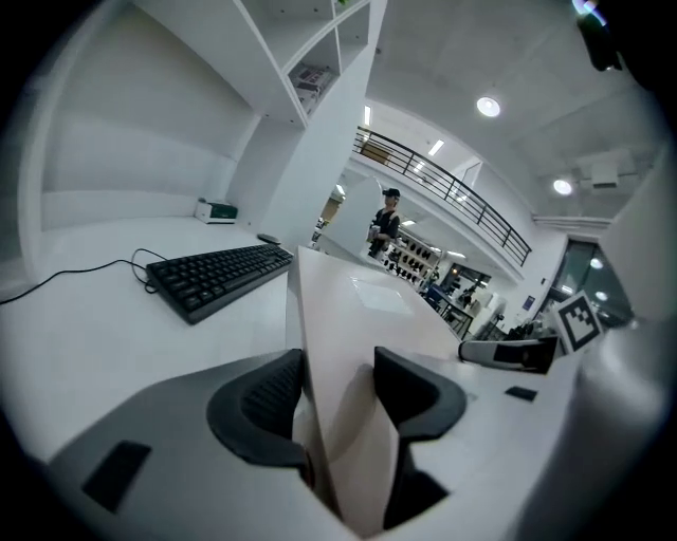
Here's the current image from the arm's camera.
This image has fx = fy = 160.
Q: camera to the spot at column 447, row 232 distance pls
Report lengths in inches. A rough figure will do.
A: 162 inches
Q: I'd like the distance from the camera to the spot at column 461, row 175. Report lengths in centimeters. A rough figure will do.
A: 366 centimeters
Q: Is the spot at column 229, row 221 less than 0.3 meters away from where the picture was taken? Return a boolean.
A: false
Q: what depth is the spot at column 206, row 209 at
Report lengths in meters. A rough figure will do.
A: 0.48 meters
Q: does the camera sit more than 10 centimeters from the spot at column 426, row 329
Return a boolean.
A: true
